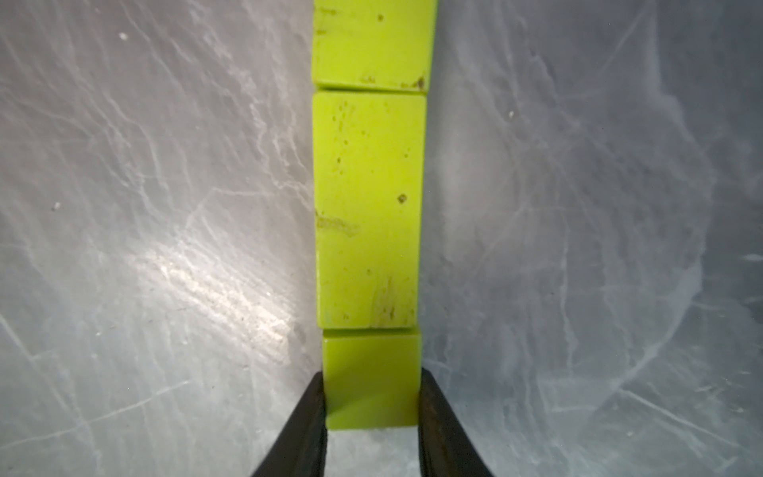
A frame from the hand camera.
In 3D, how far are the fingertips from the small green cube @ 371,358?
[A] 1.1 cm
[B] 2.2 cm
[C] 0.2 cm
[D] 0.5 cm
B

